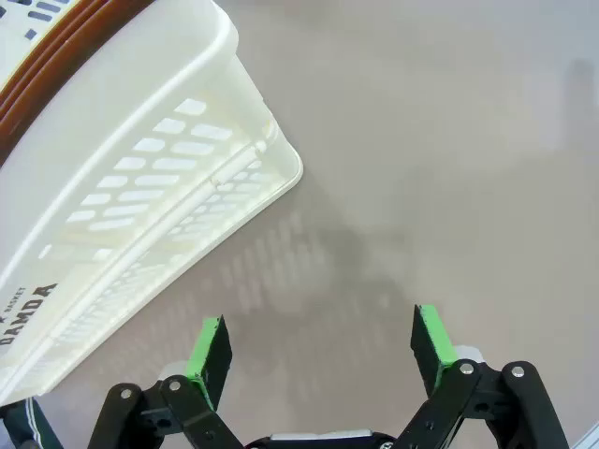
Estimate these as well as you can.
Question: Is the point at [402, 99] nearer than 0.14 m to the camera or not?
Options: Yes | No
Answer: No

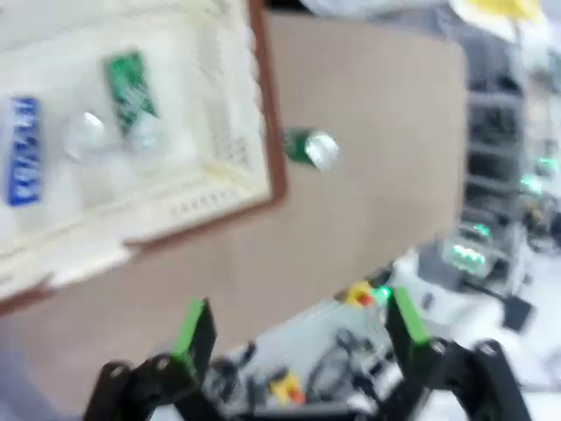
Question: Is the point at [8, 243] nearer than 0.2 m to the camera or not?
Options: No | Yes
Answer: No

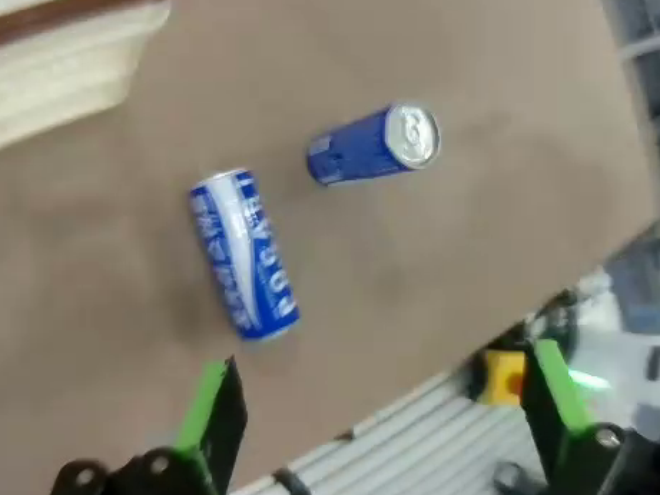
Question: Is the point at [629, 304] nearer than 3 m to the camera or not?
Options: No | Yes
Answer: Yes

